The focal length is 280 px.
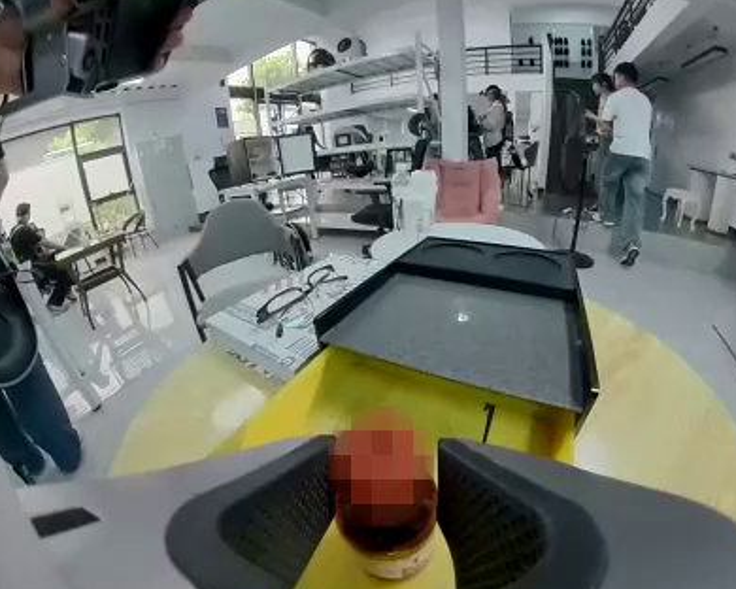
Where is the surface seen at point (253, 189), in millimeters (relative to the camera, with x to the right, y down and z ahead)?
(-1121, -1023, 2658)

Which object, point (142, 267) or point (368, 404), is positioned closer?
point (368, 404)

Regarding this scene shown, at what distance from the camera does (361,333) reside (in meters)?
0.24

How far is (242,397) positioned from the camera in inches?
10.70

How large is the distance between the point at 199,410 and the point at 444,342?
9.73 inches

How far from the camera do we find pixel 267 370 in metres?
0.29

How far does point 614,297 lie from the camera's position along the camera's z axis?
5.543ft

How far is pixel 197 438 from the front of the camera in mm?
229

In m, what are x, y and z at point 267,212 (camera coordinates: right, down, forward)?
(-0.493, -0.400, 1.350)

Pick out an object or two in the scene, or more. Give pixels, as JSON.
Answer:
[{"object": "red cap", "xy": [382, 465]}, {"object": "bottle", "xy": [387, 537]}]

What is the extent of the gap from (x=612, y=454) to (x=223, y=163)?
438.5 cm

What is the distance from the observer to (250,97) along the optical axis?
21.020 feet

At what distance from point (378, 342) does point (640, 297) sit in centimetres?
245.5

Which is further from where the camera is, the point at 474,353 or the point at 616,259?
the point at 616,259

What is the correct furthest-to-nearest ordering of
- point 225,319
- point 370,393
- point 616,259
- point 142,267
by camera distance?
point 142,267, point 616,259, point 225,319, point 370,393

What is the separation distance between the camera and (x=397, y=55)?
2183 millimetres

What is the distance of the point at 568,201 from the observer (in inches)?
127.19

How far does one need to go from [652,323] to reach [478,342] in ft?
6.89
